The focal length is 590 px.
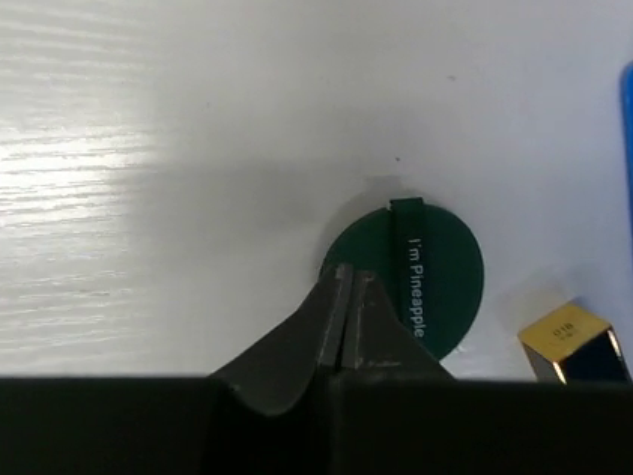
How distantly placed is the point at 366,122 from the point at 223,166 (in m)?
0.042

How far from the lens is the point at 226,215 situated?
6.63 inches

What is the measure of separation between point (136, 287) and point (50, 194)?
33 mm

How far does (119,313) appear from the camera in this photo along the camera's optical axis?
0.554 feet

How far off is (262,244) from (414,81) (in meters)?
0.065

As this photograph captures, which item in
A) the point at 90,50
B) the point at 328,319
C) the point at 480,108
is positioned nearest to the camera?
the point at 328,319

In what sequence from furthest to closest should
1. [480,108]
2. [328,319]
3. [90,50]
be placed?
[480,108] > [90,50] > [328,319]

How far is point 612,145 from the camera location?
7.36 inches

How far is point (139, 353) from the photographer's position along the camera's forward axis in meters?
0.172

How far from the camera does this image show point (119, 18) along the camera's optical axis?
153mm

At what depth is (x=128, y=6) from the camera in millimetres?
153

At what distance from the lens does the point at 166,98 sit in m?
0.159

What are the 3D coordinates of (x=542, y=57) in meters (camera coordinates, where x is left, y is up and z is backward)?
(-0.070, 0.056, -0.176)

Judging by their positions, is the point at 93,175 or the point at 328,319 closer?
the point at 328,319

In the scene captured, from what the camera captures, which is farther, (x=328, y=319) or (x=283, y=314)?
(x=283, y=314)

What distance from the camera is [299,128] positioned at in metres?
0.167

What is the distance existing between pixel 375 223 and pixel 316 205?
0.018m

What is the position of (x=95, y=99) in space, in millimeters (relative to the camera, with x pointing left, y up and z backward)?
(57, 36, -156)

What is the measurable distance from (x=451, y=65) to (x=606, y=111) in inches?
2.25

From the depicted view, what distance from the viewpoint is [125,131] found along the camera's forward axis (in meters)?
0.159

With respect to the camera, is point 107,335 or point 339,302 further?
point 107,335

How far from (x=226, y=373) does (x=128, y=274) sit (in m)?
0.091

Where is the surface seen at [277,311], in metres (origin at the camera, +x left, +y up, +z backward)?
(0.011, -0.022, -0.177)
